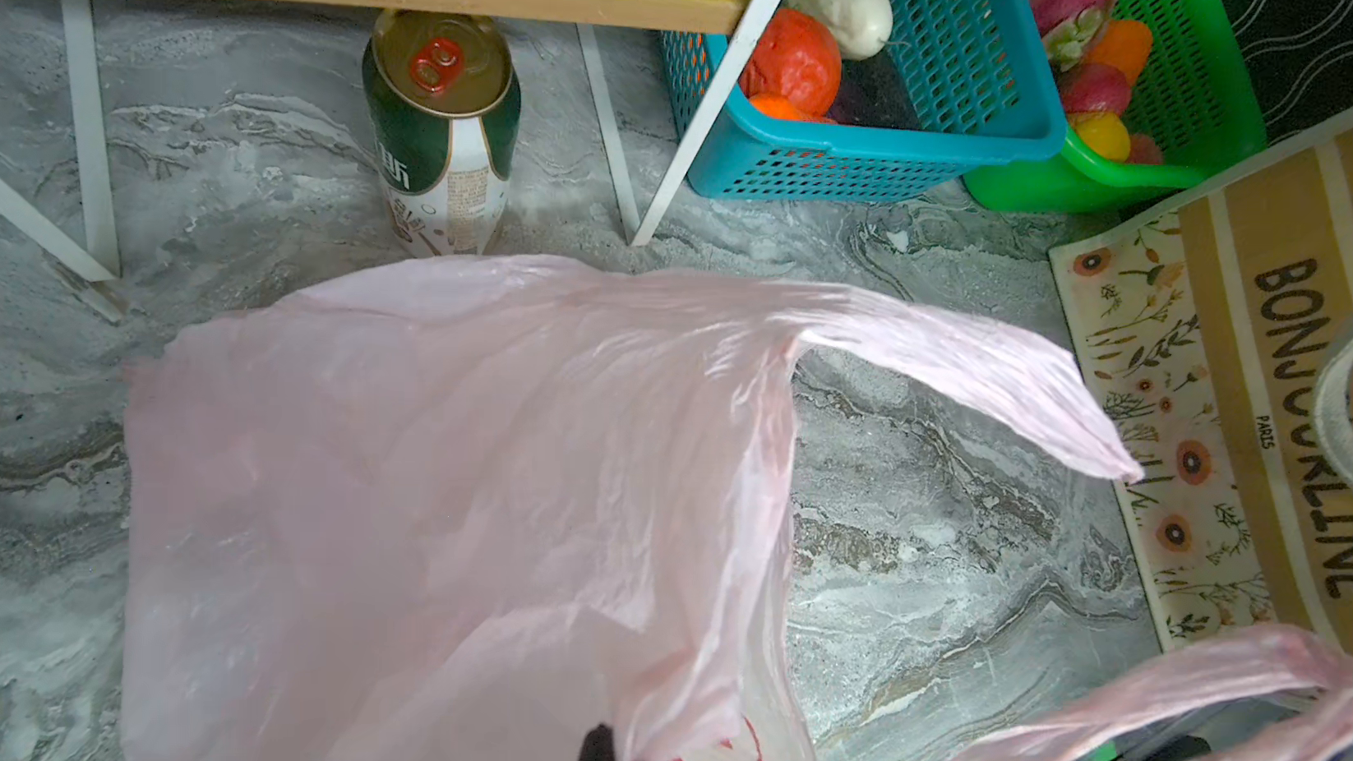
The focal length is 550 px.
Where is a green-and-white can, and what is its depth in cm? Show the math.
Location: (447, 132)
Edge pixels: (374, 133), (518, 129)
Size in the image = sqrt((518 - 374)**2 + (133 - 129)**2) = 144 px
Real size ~ 6.0 cm
Depth = focal length * real size / size in the image = 550 * 6.0 / 144 = 22.9 cm
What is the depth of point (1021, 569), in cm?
41.7
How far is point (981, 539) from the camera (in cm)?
41.0
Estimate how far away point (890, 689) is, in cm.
36.1
